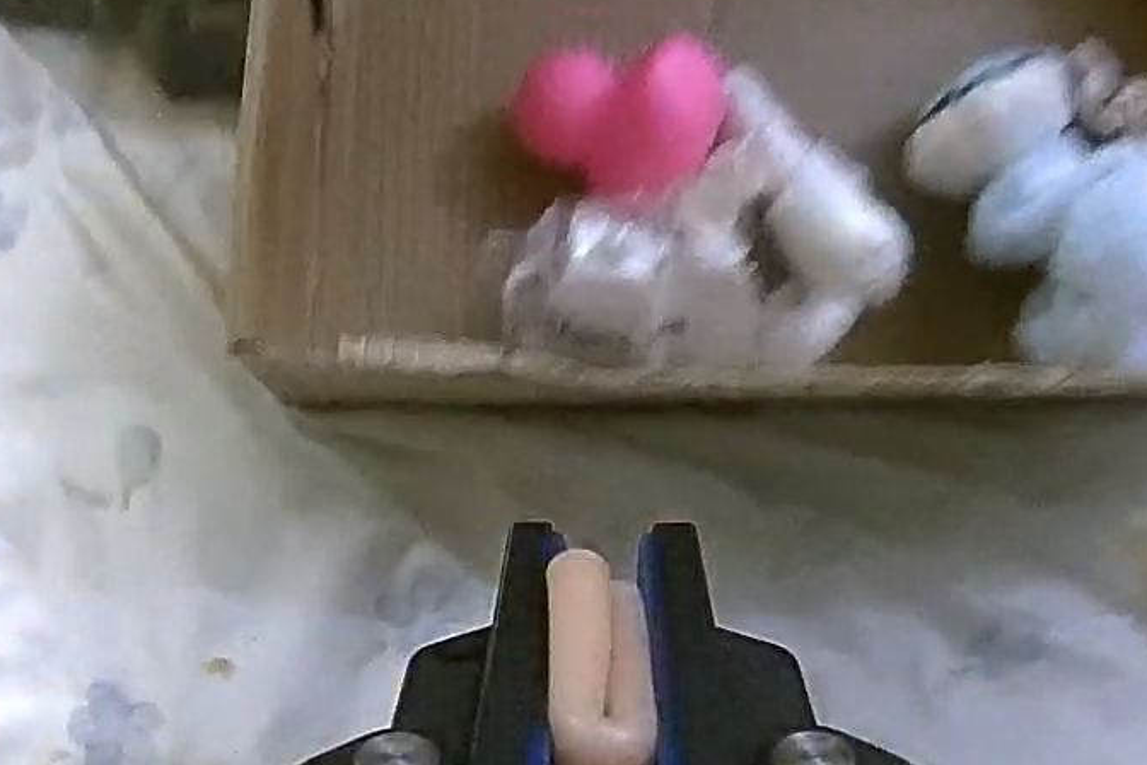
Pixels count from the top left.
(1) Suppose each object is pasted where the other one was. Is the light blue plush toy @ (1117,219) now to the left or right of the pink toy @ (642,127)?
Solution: left
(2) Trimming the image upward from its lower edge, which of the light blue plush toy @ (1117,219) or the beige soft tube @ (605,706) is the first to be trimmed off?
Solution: the beige soft tube
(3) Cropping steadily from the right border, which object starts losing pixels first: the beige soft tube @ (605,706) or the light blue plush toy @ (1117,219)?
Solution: the light blue plush toy
